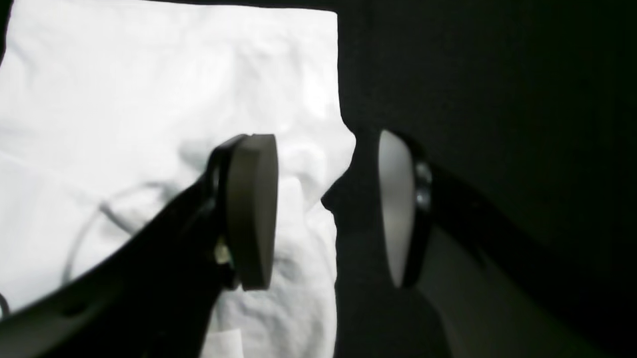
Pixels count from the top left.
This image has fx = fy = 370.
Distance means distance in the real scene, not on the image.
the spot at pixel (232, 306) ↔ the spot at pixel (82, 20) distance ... 0.175 meters.
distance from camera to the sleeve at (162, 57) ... 0.205 meters.
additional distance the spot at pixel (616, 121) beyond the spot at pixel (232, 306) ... 0.134 meters.
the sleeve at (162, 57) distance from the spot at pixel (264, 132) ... 0.070 meters.
